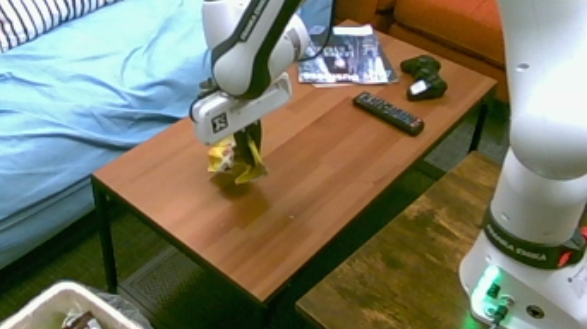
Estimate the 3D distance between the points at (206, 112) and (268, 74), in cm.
18.8
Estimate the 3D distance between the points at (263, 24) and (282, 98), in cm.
31.1
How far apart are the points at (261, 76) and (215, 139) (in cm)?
22.5
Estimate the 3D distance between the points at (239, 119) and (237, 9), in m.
0.21
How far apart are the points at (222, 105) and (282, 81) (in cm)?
13.0
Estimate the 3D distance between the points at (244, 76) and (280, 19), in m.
0.11
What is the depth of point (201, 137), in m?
1.17
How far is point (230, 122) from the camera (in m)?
1.18
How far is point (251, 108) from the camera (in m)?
1.20
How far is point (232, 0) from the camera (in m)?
1.07
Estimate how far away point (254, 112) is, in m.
1.21
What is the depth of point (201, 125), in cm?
115.2
